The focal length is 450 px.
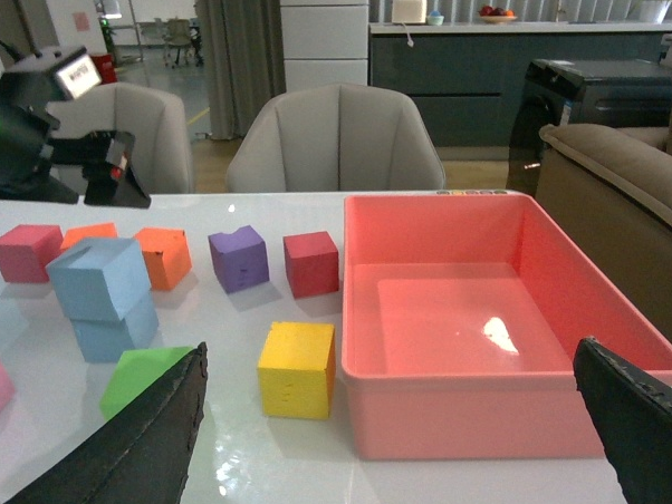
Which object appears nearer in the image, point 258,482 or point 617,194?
point 258,482

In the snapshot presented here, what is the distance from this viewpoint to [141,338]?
1.569ft

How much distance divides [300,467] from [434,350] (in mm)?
190

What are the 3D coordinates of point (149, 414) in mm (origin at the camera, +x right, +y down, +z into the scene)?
(-32, 28, 76)

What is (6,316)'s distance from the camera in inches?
21.61

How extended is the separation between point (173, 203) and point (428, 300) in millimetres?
532

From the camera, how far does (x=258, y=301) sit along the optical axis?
1.862 ft

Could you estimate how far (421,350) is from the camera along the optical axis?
477 millimetres

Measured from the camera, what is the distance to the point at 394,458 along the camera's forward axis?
36.3 cm

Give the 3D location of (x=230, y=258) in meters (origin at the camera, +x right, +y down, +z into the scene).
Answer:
(-0.131, 0.008, 0.554)

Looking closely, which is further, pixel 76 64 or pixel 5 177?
pixel 76 64

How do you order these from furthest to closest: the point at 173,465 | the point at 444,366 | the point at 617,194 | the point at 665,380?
the point at 617,194, the point at 444,366, the point at 665,380, the point at 173,465

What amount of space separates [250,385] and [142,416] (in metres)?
0.38

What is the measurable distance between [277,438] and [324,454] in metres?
0.04

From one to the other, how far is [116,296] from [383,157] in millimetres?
723

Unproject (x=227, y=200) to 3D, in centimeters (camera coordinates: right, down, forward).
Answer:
(-20.6, -9.8, 84.4)

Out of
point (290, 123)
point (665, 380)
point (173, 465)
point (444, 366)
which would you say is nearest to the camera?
point (173, 465)

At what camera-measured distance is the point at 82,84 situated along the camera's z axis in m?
0.36

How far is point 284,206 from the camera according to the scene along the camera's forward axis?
32.11 inches

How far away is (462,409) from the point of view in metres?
0.32

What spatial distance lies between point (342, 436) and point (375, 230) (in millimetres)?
294

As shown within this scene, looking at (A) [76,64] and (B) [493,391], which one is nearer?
(B) [493,391]

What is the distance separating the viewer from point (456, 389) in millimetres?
311
